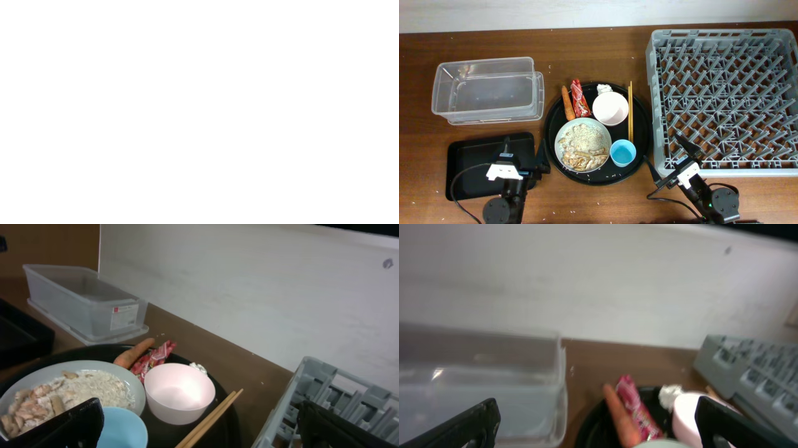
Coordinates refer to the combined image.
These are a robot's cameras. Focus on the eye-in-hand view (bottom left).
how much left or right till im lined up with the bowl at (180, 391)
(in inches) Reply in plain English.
Lining my fingers up with the bowl at (180, 391) takes a sideways move of 1.4 inches to the left.
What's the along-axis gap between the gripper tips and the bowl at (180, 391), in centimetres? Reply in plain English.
Counting only the direction the gripper points, the bowl at (180, 391) is ahead of the jaw tips by 23.7 centimetres.
